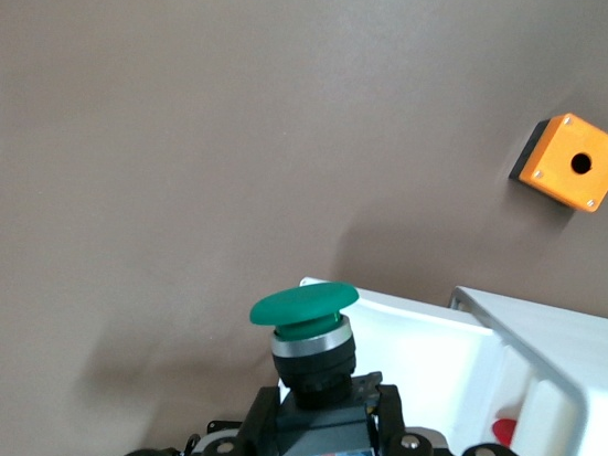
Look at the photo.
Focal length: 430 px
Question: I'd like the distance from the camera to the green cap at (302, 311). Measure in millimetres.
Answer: Roughly 141 mm.

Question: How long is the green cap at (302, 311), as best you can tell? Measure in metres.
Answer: Roughly 0.036 m.

